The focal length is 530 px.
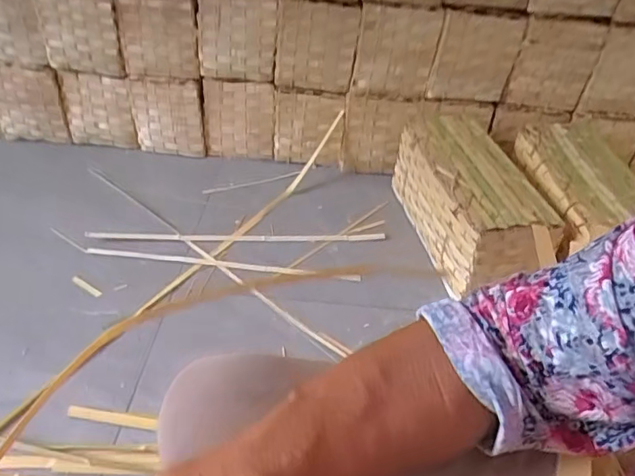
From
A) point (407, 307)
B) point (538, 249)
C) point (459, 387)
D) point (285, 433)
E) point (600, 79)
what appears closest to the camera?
point (285, 433)

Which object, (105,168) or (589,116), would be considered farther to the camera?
(105,168)

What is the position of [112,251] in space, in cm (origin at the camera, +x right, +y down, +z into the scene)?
(-44.6, 3.0, 115.8)

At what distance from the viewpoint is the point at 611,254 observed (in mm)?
265

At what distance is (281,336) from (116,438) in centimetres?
33.3

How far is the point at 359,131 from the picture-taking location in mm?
1327

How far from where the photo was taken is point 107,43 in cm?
141.1

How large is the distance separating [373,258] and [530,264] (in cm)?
32.6

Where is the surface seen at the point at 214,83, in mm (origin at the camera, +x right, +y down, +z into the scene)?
(-273, -410, 1414)

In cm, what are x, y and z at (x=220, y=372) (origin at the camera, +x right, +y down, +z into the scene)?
(-6.2, 8.6, 33.9)

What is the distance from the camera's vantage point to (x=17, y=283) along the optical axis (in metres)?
1.043

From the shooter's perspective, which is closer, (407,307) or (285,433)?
(285,433)

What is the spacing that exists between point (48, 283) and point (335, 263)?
58.7 centimetres

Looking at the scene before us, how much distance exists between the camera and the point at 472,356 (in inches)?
11.38

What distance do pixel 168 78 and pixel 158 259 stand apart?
566 mm

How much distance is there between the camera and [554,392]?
0.289m

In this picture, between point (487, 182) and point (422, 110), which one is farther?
point (422, 110)

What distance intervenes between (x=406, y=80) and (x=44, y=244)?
0.895 metres

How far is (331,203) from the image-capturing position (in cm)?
130.6

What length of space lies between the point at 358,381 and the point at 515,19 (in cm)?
110.1

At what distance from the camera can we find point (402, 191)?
1.275m

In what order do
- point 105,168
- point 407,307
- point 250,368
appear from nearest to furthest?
point 250,368, point 407,307, point 105,168

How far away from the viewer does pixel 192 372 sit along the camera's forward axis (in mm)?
344
